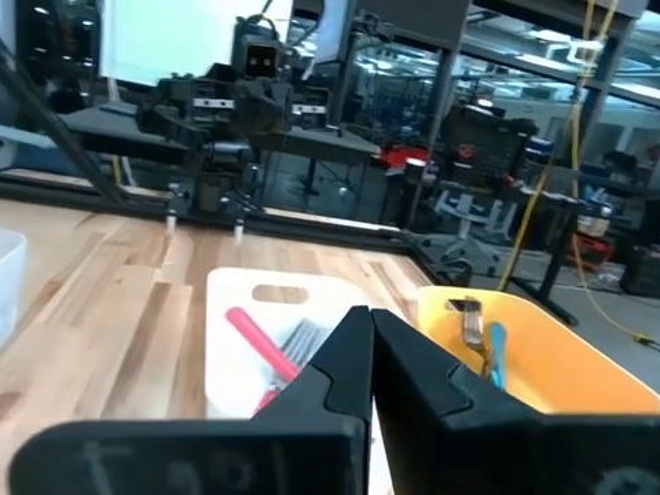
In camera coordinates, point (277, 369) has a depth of 15in.
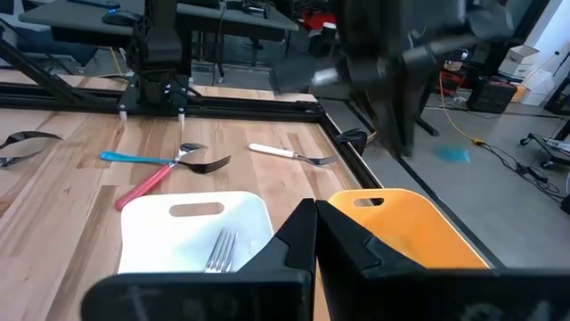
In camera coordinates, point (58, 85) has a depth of 20in.
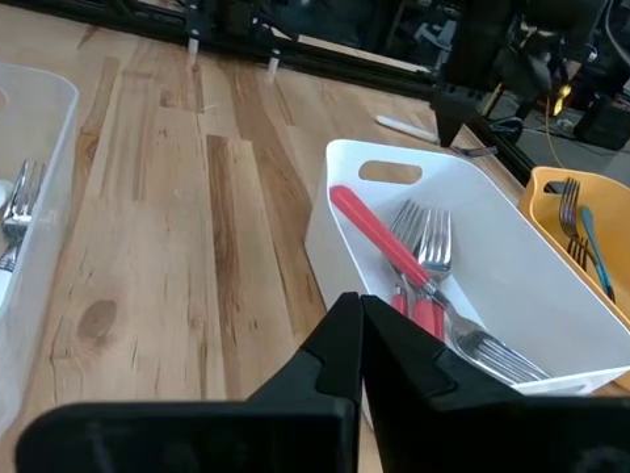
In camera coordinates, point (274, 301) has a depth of 11in.
